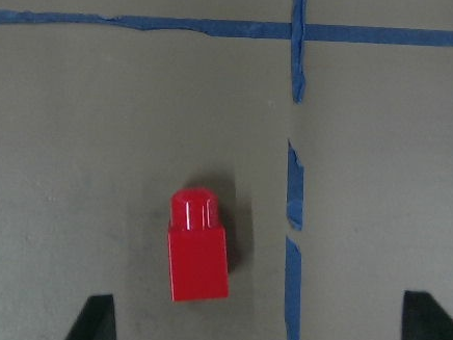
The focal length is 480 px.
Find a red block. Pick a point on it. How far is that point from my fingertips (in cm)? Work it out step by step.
Where the fingertips would meet: pixel (255, 305), depth ≈ 16.0 cm
Red block: pixel (195, 232), depth ≈ 25.6 cm
Forward = object depth - fingertip depth = 25.6 - 16.0 = 9.6 cm
Right of the fingertips ≈ -2.5 cm
Down from the fingertips ≈ -0.4 cm
Distance = sqrt(forward^2 + right^2 + down^2) = sqrt(9.6^2 + (-2.5)^2 + (-0.4)^2) = 9.9 cm
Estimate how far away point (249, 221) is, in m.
0.291
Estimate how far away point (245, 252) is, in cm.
29.1
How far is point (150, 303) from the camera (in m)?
0.287
